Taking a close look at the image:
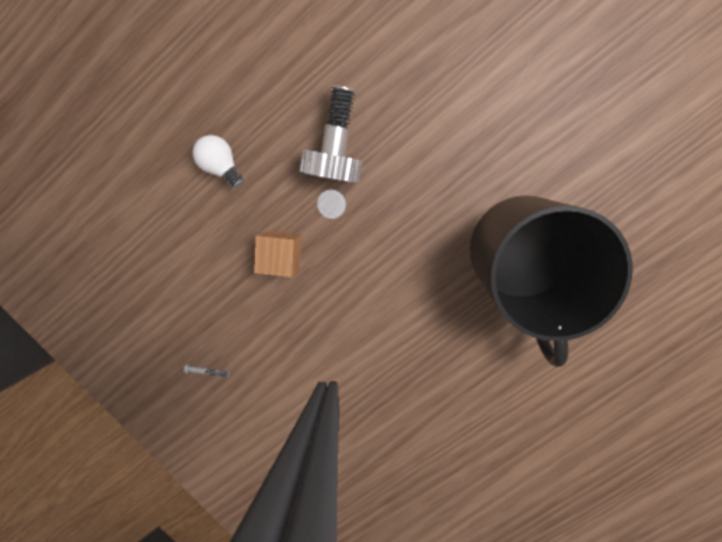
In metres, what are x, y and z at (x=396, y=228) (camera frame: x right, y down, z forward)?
(0.031, -0.037, 0.417)

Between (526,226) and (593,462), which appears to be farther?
(593,462)

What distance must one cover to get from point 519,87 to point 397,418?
0.312 m

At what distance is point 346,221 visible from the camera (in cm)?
41.9

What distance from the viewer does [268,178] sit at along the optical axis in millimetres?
417

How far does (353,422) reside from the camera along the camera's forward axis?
1.512ft

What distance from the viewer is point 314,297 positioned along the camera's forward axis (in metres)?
0.437

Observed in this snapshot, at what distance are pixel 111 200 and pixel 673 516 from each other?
60.7 centimetres

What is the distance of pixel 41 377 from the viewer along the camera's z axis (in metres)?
1.348

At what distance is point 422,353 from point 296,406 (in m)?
0.133

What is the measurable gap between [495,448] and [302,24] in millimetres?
414

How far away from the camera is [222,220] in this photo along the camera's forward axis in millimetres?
429

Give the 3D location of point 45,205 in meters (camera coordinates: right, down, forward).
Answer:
(-0.281, -0.059, 0.440)

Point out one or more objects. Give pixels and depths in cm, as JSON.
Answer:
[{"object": "mug", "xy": [551, 269], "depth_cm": 40.8}, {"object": "bulb", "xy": [216, 160], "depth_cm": 39.0}, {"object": "cube", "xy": [278, 254], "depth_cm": 39.8}, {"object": "coin", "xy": [331, 203], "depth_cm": 41.5}, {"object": "bolt", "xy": [334, 142], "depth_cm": 37.3}]

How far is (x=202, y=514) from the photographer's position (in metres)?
1.403

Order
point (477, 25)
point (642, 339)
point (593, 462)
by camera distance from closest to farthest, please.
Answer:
1. point (477, 25)
2. point (642, 339)
3. point (593, 462)

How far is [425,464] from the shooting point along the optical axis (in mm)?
464
